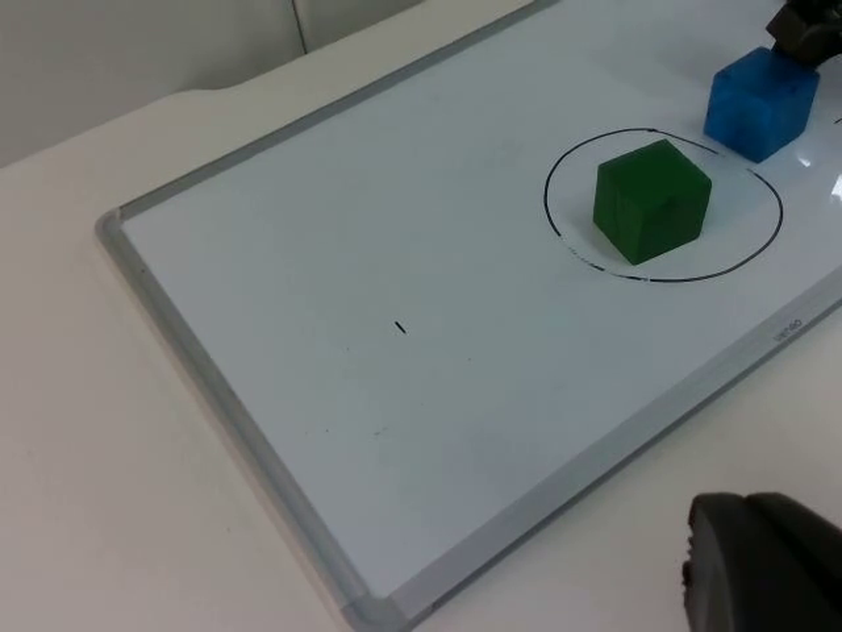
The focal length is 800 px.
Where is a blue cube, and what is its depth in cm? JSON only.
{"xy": [762, 104], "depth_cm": 53.8}
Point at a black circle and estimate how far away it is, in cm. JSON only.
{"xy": [671, 277], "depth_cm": 50.7}
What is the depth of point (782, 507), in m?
0.112
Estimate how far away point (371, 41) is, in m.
0.736
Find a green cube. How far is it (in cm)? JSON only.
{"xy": [651, 200], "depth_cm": 48.2}
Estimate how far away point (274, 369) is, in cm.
49.7
